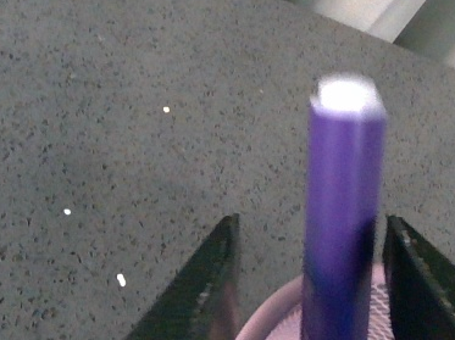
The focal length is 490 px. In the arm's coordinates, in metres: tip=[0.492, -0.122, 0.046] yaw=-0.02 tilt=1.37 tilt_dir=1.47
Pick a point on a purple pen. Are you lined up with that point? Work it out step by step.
Purple pen: pixel (349, 118)
Spot straight below the gripper: (305, 235)
Gap right in the picture ≈ -0.005 m, ignoring height (the point only appears right of the landing spot because of the viewpoint)
Gap up in the picture ≈ 0.006 m
Picture right, in the arm's axes = (cos(yaw), sin(yaw)) = (cos(-0.02), sin(-0.02)) = (1.000, -0.020)
Picture up, in the arm's axes = (-sin(yaw), cos(yaw)) = (0.020, 1.000)
Move = gap right × picture right + gap up × picture up = -0.005 × (1.000, -0.020) + 0.006 × (0.020, 1.000) = (-0.005, 0.006) m
New position = tip + move = (0.492, -0.122) + (-0.005, 0.006) = (0.487, -0.116) m
Distance to move = √((-0.005)² + 0.006²) = 0.008 m
Lined up (within 0.02 m)? 0.008 < 0.02, so yes
